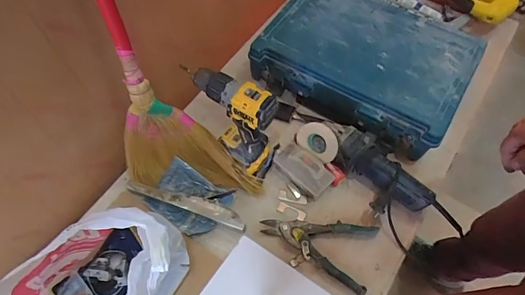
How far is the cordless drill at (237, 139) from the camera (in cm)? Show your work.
Edge pixels: (201, 67), (261, 180)
True span ≈ 25.7 cm
Span in the image = √((261 − 201)² + (180 − 67)²) = 128 px
Focal length ≈ 380 px
Depth = focal length × true span ÷ span in the image = 380 × 25.7 ÷ 128 = 76.3 cm
